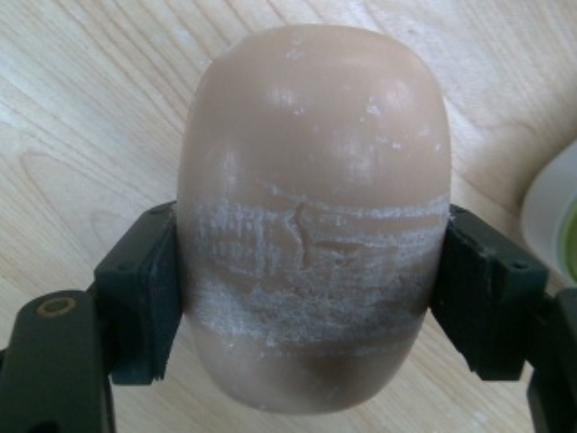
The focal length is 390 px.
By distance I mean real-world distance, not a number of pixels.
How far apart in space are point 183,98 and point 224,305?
7.5 cm

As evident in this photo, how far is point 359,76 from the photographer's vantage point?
0.07 meters

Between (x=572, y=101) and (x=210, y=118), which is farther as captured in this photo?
(x=572, y=101)

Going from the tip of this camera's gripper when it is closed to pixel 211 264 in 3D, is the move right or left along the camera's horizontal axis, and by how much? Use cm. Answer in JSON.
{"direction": "left", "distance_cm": 2.1}

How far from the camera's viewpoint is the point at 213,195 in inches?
2.80

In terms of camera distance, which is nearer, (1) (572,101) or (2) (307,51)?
(2) (307,51)

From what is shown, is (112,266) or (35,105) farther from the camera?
(35,105)

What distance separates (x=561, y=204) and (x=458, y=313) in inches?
2.11

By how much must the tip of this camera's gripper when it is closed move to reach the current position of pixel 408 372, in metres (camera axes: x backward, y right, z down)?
(-0.053, 0.044, 0.057)

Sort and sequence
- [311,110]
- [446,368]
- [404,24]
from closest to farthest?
[311,110] → [404,24] → [446,368]

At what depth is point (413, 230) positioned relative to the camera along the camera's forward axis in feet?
0.24

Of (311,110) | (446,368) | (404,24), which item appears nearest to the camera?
(311,110)

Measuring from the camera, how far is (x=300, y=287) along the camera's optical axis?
0.244 ft

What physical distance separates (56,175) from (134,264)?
86mm

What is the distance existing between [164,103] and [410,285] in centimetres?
9.3

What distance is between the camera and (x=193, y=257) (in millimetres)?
79

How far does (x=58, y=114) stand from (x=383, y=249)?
114mm

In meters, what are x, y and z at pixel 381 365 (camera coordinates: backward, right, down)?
(-0.084, 0.020, 0.032)

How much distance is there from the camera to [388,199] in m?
0.07

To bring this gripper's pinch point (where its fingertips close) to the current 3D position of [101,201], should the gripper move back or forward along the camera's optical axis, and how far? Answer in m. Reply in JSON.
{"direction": "forward", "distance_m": 0.024}

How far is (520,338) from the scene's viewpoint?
0.240 ft

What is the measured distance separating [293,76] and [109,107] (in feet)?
0.27

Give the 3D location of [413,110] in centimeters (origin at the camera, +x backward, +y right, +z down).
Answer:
(-6.9, 2.2, -1.9)

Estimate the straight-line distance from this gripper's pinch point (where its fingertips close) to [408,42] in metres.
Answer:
0.07

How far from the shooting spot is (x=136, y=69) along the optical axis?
0.12 m

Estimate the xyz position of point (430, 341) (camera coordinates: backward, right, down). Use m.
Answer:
(-0.160, 0.057, 0.051)

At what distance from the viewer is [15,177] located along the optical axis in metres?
0.13
